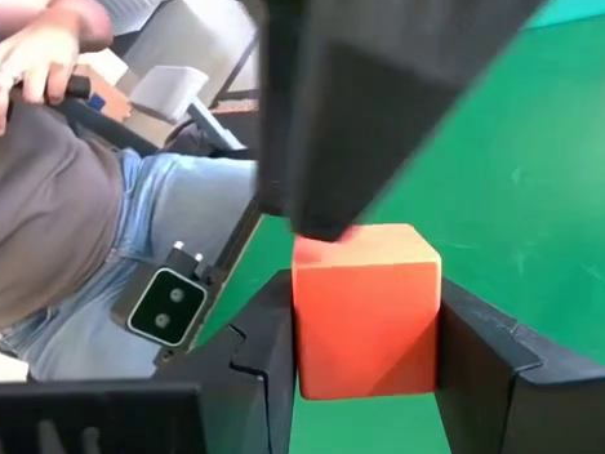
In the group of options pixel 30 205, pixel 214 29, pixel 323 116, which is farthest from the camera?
pixel 214 29

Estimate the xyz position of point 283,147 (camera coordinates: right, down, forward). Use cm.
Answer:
(-0.3, -1.4, 7.6)

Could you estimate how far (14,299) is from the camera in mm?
588

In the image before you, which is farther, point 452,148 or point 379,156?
point 452,148

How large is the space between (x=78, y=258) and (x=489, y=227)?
1.900 feet

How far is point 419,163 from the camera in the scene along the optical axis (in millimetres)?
266

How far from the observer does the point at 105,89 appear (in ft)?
7.689

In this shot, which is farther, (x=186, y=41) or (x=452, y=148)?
(x=186, y=41)

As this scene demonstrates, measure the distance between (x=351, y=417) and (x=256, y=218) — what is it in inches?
6.38

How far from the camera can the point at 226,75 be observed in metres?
2.115

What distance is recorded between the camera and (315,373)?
0.288ft

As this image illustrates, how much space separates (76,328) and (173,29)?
2813mm

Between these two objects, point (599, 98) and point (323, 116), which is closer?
point (323, 116)

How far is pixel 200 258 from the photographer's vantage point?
0.303 m

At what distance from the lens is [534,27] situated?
0.270 meters

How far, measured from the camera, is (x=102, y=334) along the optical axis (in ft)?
1.772

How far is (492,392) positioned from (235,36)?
8.249 feet

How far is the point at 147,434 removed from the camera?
3.7 centimetres

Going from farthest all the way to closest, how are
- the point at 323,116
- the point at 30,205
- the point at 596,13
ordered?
1. the point at 30,205
2. the point at 596,13
3. the point at 323,116

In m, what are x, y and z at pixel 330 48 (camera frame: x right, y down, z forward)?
(0.004, -0.026, 0.060)

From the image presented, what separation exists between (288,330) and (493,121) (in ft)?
0.741

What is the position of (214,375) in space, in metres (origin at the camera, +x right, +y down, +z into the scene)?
(-0.012, 0.021, 0.060)

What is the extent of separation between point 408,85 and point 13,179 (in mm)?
628
